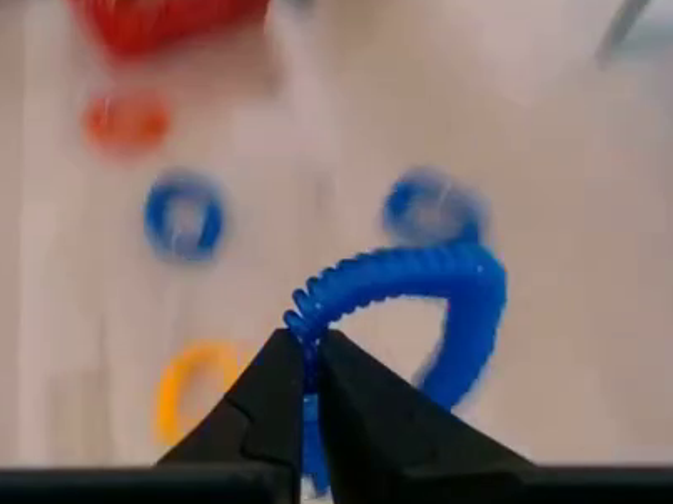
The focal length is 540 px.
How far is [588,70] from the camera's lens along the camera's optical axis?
0.403 m

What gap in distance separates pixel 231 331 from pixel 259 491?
255 millimetres

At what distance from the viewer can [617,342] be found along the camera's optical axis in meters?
0.294

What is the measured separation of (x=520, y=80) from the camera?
394 mm

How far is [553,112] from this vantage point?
14.94 inches

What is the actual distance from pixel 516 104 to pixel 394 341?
195 millimetres

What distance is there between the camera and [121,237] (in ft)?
1.013

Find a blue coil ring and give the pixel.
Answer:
(418, 292)

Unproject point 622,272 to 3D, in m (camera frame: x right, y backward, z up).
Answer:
(0.153, -0.317, -0.012)

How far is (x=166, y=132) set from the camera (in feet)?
1.161

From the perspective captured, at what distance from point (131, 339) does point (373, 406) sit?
23.3 centimetres

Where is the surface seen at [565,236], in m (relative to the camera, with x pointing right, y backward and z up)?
(0.128, -0.328, 0.009)

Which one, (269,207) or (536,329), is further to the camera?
(269,207)

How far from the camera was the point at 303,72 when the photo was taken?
0.390 metres

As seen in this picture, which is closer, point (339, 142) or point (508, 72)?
point (339, 142)

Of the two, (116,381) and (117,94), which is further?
(117,94)

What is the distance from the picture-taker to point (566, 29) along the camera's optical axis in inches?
16.78

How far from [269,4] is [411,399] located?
420 mm
